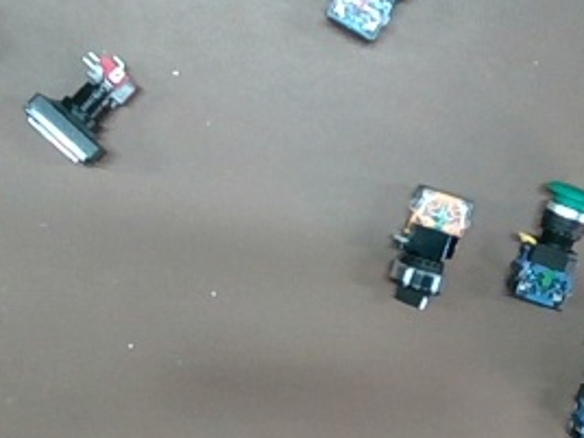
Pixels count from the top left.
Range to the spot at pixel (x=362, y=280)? Roughly 560 mm.
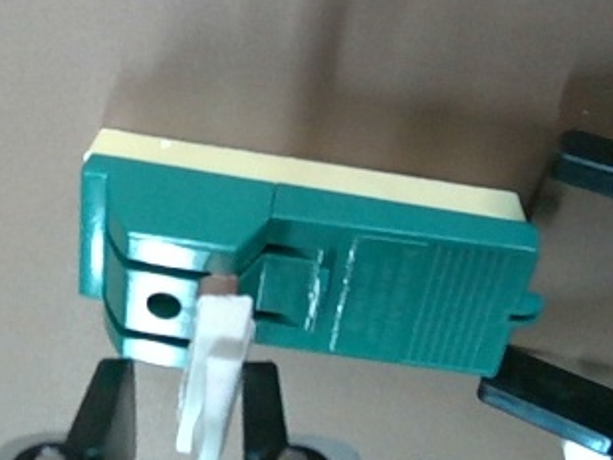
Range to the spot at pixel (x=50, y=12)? Roughly 193 mm.
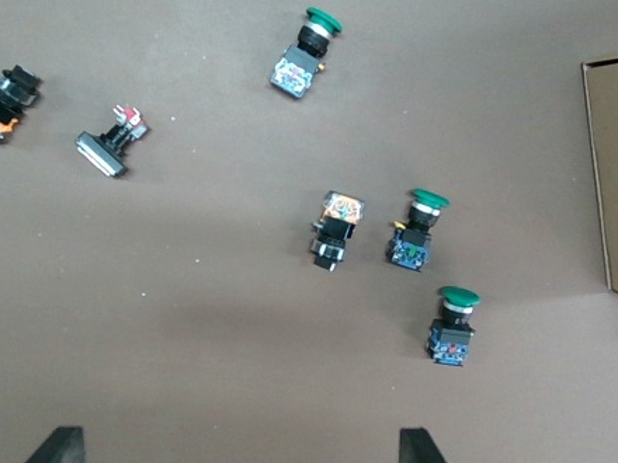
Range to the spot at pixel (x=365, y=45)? Roughly 536 mm.
